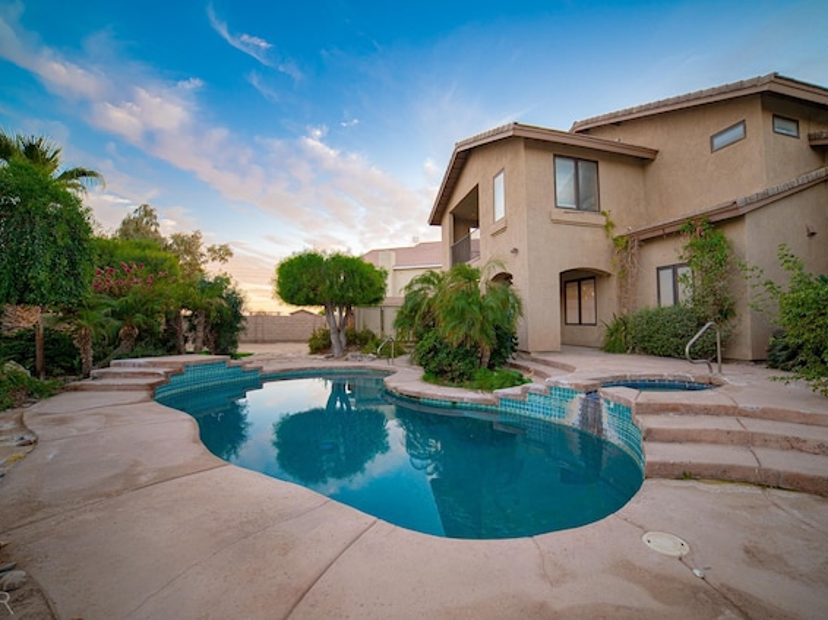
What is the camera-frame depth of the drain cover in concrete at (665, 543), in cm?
224.6
